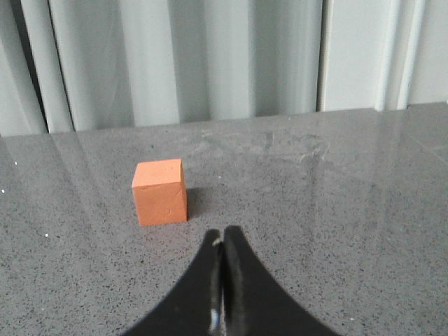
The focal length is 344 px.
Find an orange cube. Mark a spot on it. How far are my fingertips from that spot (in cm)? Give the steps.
Where the fingertips would meet: at (230, 254), depth: about 11.7 cm
Orange cube: at (160, 189), depth: about 41.8 cm
Forward = object depth - fingertip depth = 41.8 - 11.7 = 30.1 cm
Right of the fingertips: about -7.7 cm
Down from the fingertips: about 0.5 cm
Total distance = sqrt(forward^2 + right^2 + down^2) = sqrt(30.1^2 + (-7.7)^2 + 0.5^2) = 31.1 cm
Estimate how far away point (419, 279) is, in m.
0.341
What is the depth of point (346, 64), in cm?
69.9
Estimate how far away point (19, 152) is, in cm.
66.1
